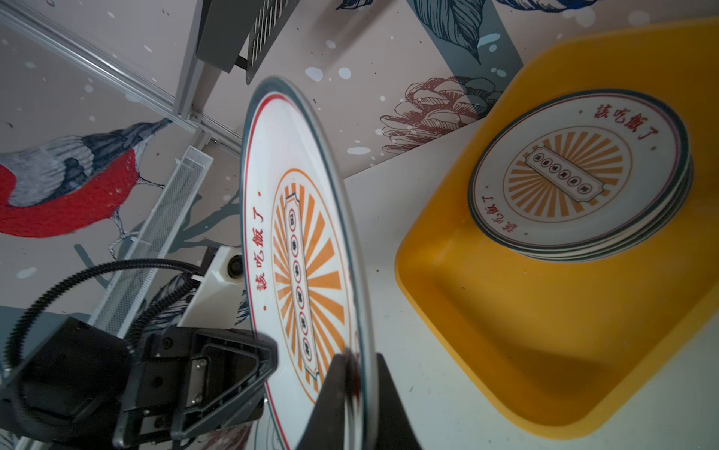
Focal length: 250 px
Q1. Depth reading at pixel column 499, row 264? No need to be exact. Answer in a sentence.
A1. Its depth is about 33 cm.

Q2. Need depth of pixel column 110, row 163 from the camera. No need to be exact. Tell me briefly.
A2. Roughly 55 cm.

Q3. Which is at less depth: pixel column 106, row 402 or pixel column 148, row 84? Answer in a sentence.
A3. Pixel column 106, row 402 is nearer the lens.

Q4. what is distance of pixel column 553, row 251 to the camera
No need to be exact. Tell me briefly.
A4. Looks like 24 cm.

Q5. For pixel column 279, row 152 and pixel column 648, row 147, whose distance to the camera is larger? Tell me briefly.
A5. Pixel column 648, row 147, by depth.

